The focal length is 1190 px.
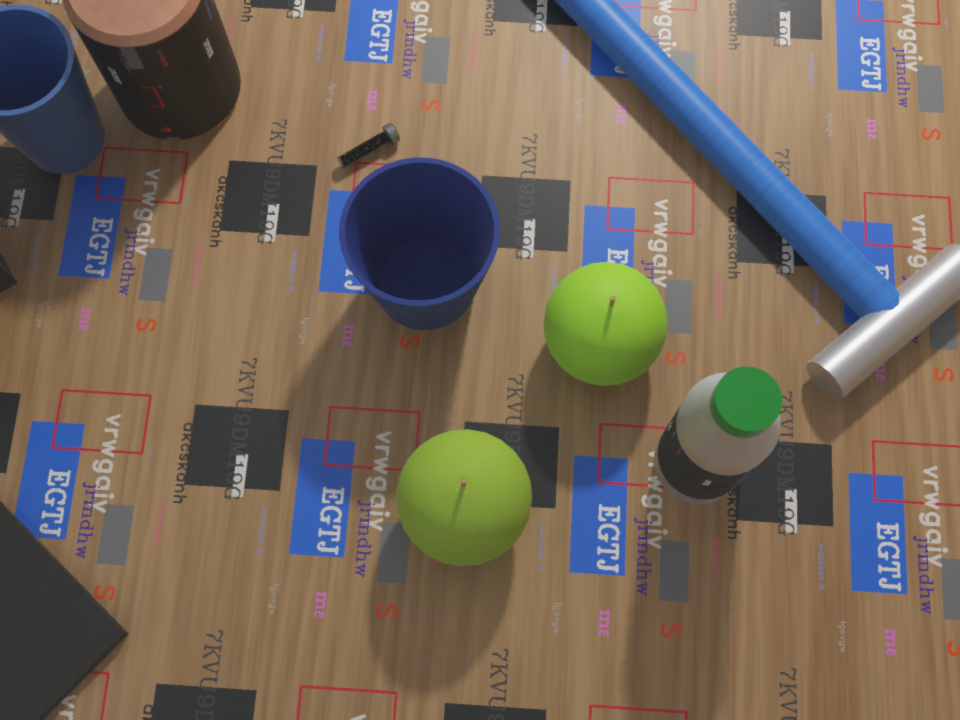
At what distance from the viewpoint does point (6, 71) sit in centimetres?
67.2

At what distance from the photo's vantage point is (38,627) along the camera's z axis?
0.62m

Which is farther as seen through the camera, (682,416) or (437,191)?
(437,191)

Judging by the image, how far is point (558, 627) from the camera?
0.63 metres

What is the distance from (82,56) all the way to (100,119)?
0.179 ft

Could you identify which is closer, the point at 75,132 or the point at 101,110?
the point at 75,132

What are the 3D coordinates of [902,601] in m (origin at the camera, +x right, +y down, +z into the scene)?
(0.224, 0.128, 0.633)

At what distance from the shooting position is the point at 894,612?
24.86 inches

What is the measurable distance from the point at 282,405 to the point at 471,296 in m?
0.12

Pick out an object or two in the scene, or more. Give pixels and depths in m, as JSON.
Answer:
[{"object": "bolt", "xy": [370, 145], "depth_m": 0.703}]

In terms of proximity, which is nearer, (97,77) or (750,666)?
(750,666)

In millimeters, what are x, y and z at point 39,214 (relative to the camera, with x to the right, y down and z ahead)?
(-258, -85, 698)

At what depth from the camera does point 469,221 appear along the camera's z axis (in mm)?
653

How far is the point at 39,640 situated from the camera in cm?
61.7

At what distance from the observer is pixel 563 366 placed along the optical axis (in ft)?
2.10

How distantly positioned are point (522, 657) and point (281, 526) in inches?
5.77

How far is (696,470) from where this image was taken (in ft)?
1.91

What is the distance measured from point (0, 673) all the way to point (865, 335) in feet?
1.61
